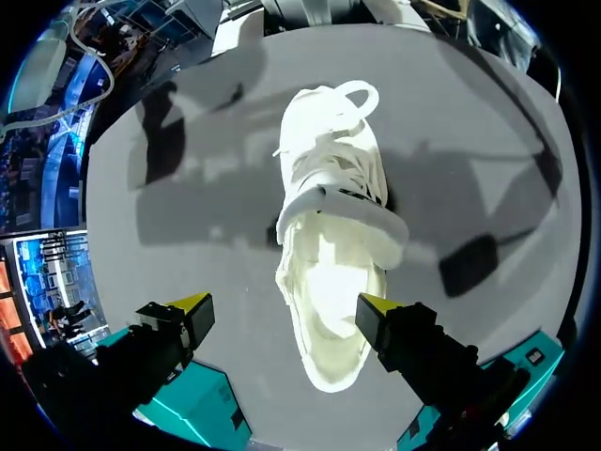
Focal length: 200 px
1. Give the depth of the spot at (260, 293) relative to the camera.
0.256 m
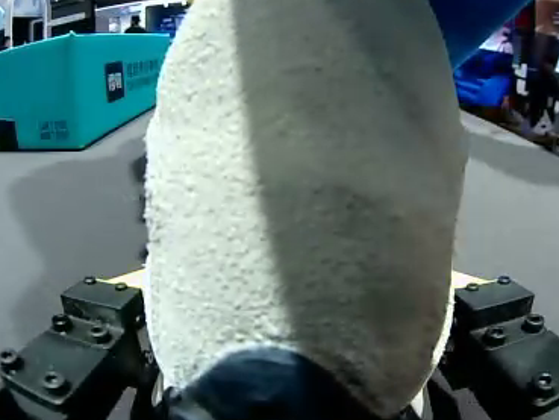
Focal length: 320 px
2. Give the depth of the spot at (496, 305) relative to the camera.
0.067 m
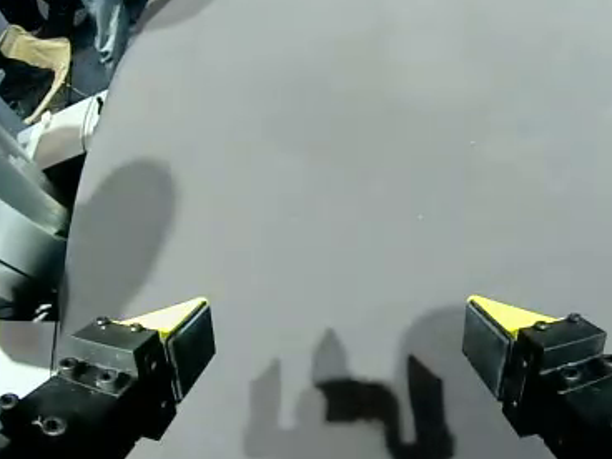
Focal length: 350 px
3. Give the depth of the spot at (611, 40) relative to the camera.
0.283 m
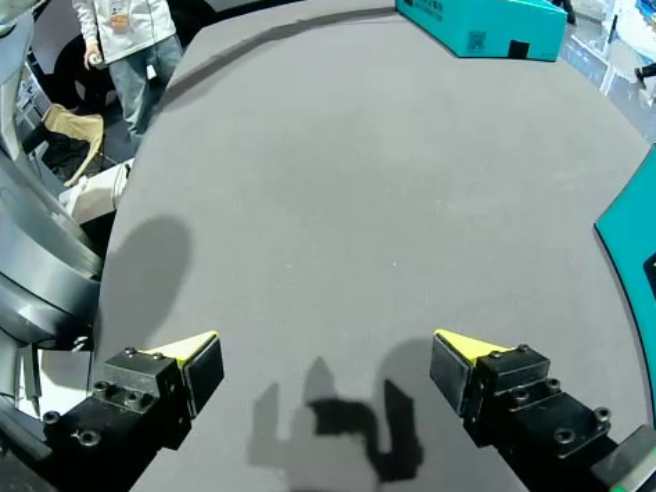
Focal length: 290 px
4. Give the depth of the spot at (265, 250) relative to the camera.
0.290 m
